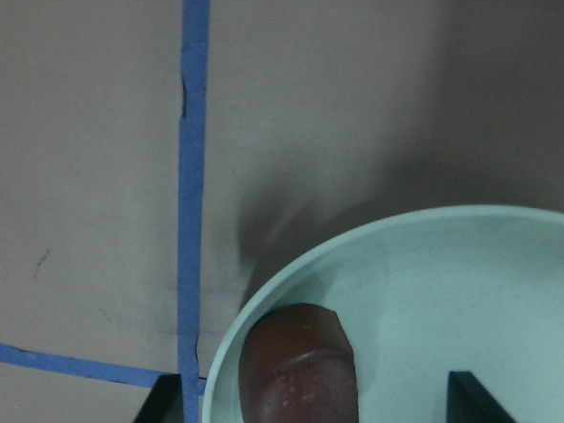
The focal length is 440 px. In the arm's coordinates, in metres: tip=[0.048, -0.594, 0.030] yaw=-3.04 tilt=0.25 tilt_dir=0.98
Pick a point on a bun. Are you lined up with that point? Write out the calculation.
Bun: at (299, 373)
Where the gripper would land: (312, 384)
Gap right in the picture ≈ -0.003 m
Gap up in the picture ≈ 0.013 m
Picture right, in the arm's axes = (cos(yaw), sin(yaw)) = (cos(-3.04), sin(-3.04)) = (-0.995, -0.101)
Picture up, in the arm's axes = (-sin(yaw), cos(yaw)) = (0.101, -0.995)
Move = gap right × picture right + gap up × picture up = -0.003 × (-0.995, -0.101) + 0.013 × (0.101, -0.995) = (0.004, -0.013) m
Goal = tip + move = (0.048, -0.594) + (0.004, -0.013) = (0.052, -0.607) m
Distance to move = √(0.004² + (-0.013)²) = 0.014 m
Lined up (within 0.02 m)? 0.014 < 0.02, so yes
